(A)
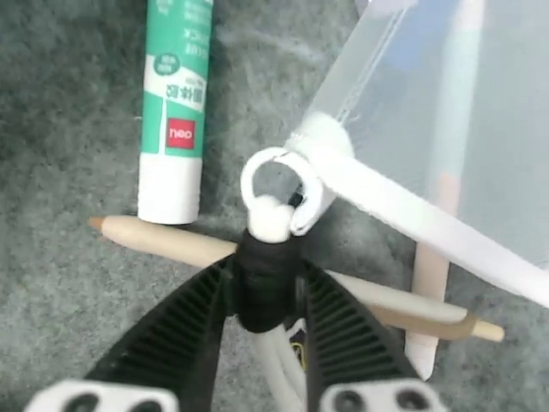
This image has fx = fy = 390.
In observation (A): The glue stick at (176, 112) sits 11.9 centimeters from the camera.
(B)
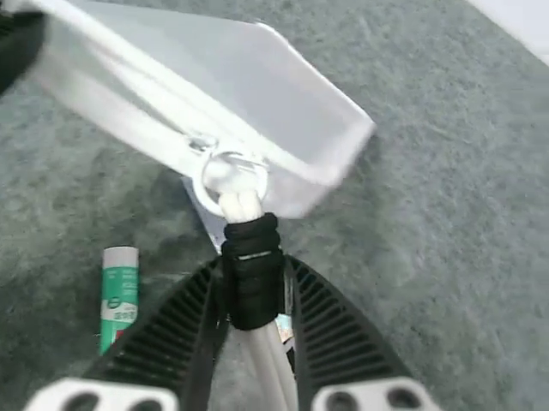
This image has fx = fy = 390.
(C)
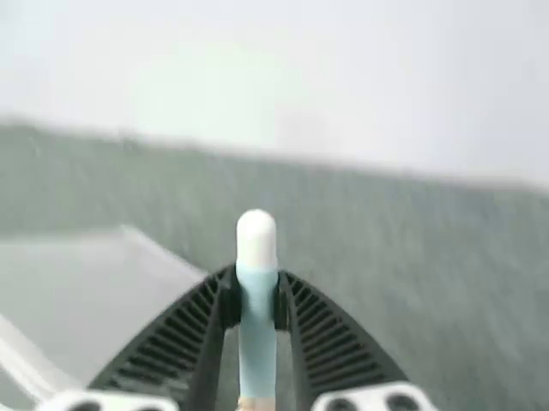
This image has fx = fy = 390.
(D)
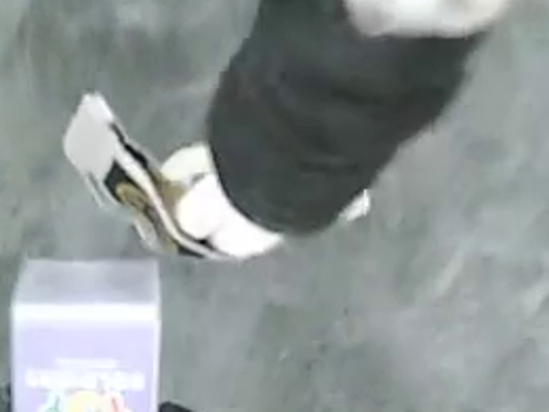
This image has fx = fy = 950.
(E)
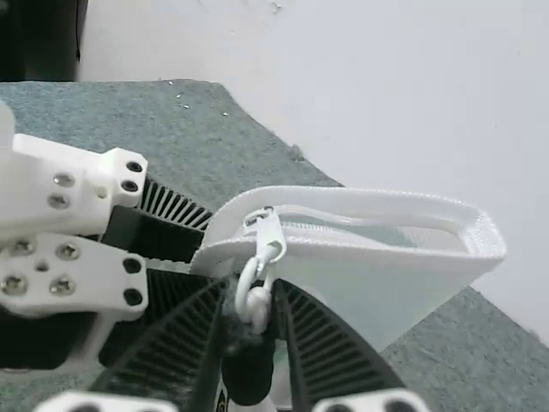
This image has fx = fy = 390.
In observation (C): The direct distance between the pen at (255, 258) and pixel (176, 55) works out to 43.5 centimeters.
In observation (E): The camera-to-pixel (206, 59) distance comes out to 75.3 centimeters.
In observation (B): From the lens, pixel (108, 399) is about 7.1 centimeters away.
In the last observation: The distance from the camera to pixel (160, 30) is 83.7 centimeters.
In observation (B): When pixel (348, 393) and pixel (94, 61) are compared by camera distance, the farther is pixel (94, 61).
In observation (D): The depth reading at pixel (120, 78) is 22.0 centimeters.
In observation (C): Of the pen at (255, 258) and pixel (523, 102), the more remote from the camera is pixel (523, 102).
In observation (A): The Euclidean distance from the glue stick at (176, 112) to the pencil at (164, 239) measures 4.4 centimeters.
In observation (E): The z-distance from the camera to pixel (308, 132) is 61.0 centimeters.
